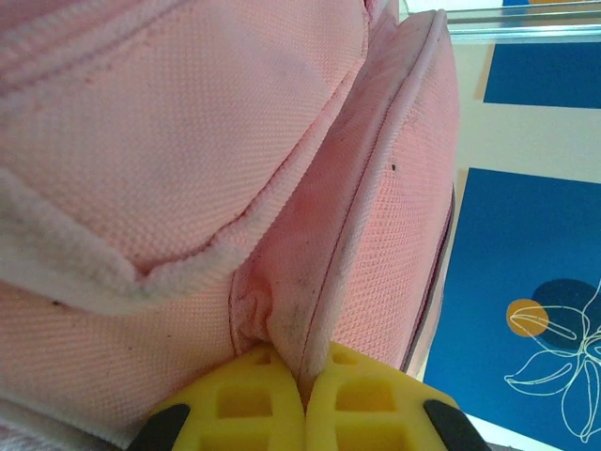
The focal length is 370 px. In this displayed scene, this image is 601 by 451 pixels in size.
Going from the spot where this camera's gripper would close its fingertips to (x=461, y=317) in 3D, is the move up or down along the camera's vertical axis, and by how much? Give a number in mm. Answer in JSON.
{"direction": "down", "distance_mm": 127}

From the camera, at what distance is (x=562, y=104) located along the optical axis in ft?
1.883

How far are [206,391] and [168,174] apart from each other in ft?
0.133

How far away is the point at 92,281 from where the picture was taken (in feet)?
0.163

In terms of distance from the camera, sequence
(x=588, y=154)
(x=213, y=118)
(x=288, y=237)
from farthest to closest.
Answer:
(x=588, y=154) → (x=288, y=237) → (x=213, y=118)

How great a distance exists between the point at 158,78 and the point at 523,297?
677 mm

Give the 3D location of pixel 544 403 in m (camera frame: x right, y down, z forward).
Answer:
(0.386, 0.287, 0.581)

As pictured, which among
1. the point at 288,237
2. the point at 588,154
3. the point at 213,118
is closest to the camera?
the point at 213,118

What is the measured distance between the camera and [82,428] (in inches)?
2.39

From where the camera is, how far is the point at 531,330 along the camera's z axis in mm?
590

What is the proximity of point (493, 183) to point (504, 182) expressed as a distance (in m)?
0.017

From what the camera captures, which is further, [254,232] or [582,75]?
[582,75]

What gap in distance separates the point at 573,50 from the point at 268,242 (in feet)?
2.306

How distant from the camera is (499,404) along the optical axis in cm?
61.0

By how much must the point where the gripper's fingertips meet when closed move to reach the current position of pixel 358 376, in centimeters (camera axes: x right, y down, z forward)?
(1.0, -0.5, -2.1)

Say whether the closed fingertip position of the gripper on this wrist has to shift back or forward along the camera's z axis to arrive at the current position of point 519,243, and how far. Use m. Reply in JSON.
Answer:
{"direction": "forward", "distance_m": 0.505}

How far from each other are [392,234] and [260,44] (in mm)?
55

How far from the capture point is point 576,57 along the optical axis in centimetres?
56.7

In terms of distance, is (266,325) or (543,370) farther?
(543,370)

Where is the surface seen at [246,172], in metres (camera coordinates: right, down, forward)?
(-0.010, -0.009, 0.068)

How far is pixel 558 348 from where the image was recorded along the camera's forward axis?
0.574 metres

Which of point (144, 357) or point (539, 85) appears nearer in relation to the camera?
point (144, 357)

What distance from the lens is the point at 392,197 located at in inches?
3.64

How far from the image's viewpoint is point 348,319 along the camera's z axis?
0.285 ft

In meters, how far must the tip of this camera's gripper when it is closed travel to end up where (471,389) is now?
0.657

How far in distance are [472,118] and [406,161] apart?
24.40 inches

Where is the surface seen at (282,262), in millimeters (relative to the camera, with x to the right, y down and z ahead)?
(-4, 9, 80)
